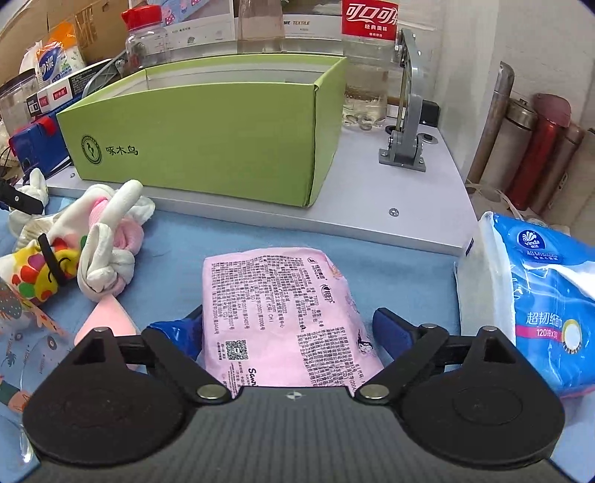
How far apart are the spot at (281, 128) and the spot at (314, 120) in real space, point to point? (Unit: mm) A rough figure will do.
21 millimeters
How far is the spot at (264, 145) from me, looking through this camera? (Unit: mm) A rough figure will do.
170 millimeters
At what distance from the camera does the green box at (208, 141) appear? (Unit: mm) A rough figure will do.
178 millimeters
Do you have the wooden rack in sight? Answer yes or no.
no
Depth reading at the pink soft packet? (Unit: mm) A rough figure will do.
115 millimeters
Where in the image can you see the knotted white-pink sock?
(108, 238)
